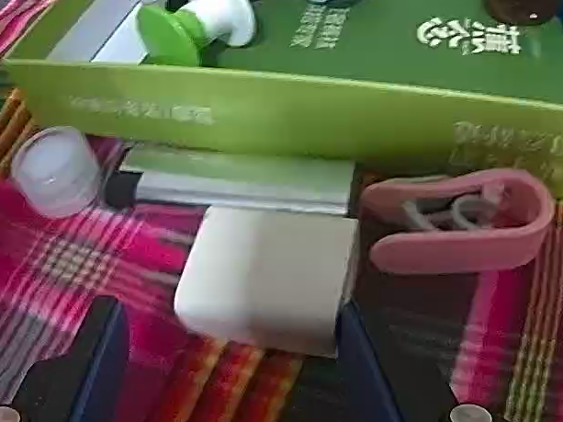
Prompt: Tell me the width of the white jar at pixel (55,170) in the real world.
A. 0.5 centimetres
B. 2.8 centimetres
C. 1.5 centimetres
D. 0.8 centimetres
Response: B

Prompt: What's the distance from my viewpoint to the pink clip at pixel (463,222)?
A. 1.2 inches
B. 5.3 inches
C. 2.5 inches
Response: B

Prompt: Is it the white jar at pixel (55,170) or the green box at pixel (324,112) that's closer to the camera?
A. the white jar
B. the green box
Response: B

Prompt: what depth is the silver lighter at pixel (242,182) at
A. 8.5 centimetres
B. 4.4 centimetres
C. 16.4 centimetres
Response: C

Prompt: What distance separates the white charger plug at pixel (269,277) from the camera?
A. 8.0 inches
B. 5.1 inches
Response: B

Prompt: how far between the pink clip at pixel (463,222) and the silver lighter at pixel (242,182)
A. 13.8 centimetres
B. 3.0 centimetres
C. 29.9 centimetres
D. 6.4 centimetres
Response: D

